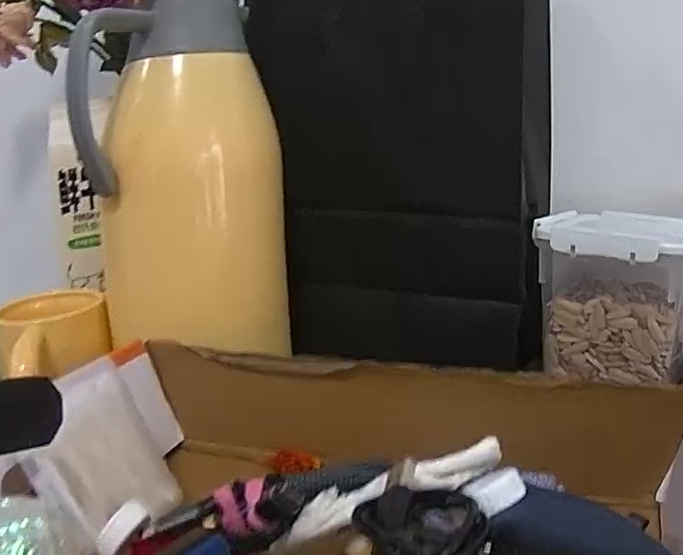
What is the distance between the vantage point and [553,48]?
0.577 metres

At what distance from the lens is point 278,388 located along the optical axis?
1.319ft

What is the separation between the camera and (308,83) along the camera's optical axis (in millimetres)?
574

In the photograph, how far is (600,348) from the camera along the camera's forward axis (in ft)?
1.563

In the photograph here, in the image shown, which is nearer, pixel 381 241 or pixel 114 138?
pixel 114 138

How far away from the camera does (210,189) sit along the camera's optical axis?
0.473m

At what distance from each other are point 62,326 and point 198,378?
138 mm

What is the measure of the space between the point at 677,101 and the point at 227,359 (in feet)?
1.381

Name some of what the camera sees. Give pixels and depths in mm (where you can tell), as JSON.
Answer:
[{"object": "yellow thermos jug", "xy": [195, 197], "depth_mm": 470}, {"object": "coiled black cable", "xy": [423, 539]}, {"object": "open cardboard box", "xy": [423, 416], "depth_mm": 372}, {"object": "black paper bag", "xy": [414, 159], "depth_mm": 537}]

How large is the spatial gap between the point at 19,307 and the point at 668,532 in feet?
1.644

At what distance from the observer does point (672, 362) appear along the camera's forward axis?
1.497ft

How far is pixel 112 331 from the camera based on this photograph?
1.702ft

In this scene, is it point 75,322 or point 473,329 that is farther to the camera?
point 473,329

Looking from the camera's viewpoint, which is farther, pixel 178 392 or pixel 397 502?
pixel 178 392

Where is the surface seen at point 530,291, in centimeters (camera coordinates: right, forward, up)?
(14.2, 52.1, -1.0)

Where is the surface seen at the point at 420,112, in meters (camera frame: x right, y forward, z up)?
(0.057, 0.527, 0.127)

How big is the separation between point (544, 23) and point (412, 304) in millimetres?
255

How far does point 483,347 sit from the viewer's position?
0.533 metres
